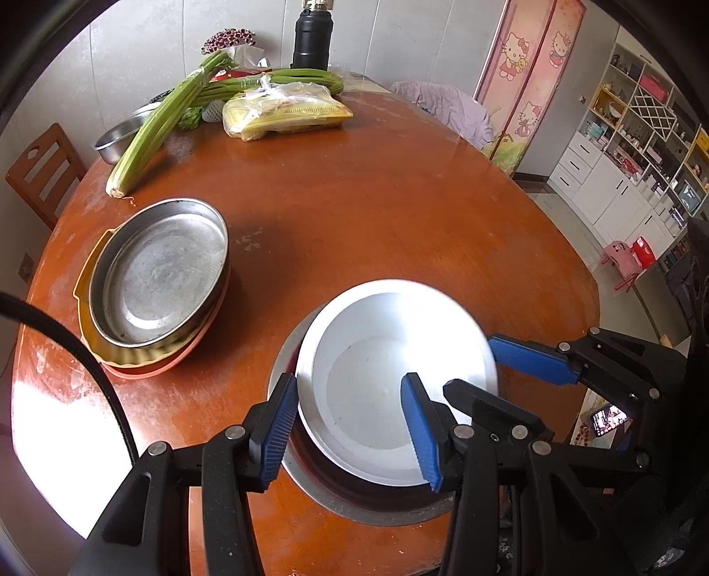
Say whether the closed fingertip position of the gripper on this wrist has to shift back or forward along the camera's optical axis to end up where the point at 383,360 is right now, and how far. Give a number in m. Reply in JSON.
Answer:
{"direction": "forward", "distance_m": 0.029}

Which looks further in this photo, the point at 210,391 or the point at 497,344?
the point at 210,391

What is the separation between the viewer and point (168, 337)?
149mm

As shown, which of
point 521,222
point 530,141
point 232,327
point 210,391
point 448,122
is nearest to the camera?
point 210,391

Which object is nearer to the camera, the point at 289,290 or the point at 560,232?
the point at 289,290

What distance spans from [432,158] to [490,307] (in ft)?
0.966

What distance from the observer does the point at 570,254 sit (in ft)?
1.073

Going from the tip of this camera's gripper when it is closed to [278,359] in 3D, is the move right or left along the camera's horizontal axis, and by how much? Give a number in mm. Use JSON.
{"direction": "left", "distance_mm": 41}

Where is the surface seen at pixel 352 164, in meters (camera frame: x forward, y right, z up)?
(0.344, 0.000, 0.203)

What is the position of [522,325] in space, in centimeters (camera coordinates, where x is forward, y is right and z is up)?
(23.8, 17.4, -1.7)

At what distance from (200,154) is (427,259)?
0.381 meters

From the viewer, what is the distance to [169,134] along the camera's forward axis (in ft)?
1.247

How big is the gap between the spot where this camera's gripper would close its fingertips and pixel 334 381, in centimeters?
2.0

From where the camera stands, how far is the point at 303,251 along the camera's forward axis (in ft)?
0.817

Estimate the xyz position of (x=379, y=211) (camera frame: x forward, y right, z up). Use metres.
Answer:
(0.295, 0.031, 0.112)

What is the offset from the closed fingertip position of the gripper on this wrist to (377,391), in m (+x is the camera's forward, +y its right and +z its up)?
(0.021, 0.015, -0.013)

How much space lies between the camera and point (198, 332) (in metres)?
0.165

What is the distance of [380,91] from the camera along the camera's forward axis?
627mm

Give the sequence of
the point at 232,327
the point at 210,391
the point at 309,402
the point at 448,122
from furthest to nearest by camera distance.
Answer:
the point at 448,122
the point at 232,327
the point at 210,391
the point at 309,402

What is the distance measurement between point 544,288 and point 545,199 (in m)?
2.700

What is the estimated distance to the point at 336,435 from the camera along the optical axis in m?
0.120

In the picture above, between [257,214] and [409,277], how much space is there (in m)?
0.173

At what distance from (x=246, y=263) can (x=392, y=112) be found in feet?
1.749

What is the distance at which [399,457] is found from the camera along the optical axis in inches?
5.02

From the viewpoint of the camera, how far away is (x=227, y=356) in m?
0.188

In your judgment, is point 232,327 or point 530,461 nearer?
point 530,461

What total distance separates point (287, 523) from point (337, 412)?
0.091 m
